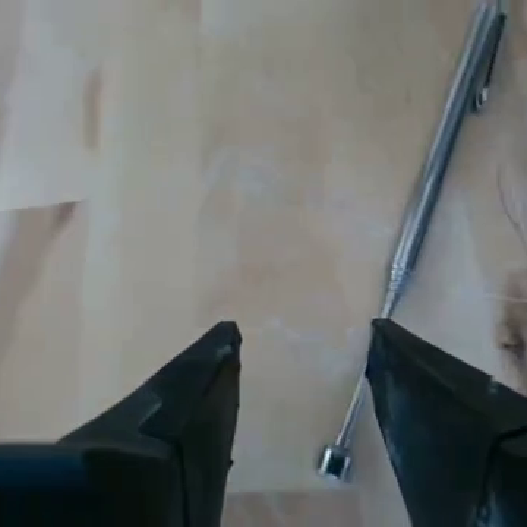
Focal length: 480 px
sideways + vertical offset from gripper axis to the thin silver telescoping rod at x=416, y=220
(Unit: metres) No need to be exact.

right: 0.04 m, up: 0.02 m

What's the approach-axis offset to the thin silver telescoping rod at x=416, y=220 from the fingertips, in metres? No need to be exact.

0.05 m

